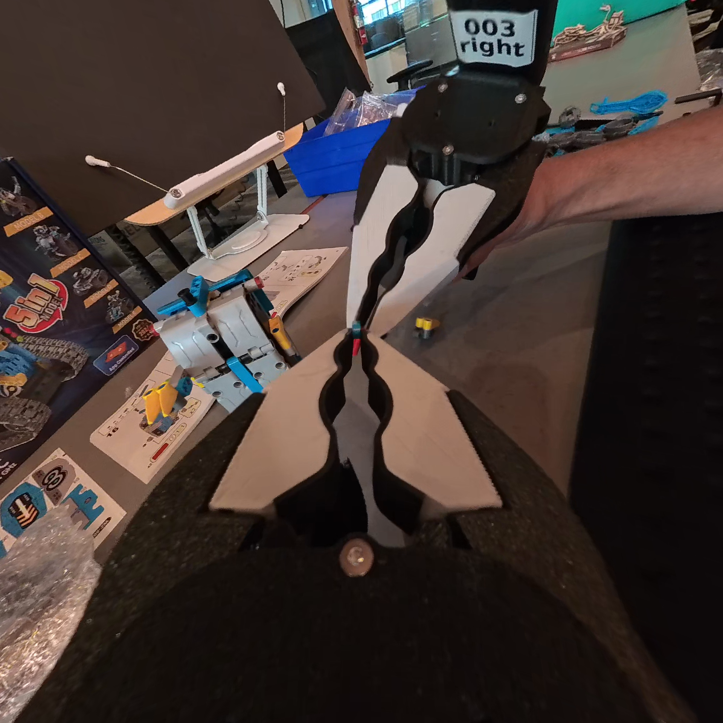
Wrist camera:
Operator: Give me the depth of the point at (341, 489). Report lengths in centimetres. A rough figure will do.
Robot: The camera is 20 centimeters from the point at (341, 489).
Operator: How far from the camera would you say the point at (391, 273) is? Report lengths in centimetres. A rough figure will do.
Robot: 19 centimeters, roughly.
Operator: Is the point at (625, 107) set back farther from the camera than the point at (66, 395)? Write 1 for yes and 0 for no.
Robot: 1
